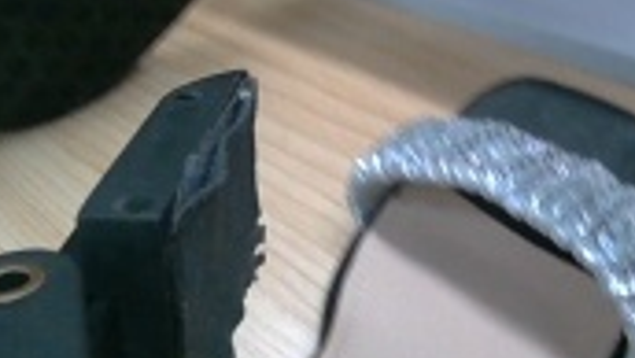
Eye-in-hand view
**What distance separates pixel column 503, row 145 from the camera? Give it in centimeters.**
19.3 centimeters.

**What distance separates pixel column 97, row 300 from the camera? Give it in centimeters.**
7.4 centimeters.

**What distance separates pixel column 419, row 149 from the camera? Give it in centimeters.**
20.4 centimeters.

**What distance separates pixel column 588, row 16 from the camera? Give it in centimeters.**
27.8 centimeters.

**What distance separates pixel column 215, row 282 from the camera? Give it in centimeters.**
8.4 centimeters.

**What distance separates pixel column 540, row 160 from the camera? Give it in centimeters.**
18.7 centimeters.

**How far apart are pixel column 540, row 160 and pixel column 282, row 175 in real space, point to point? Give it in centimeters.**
10.9 centimeters.

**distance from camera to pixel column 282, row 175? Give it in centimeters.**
27.5 centimeters.

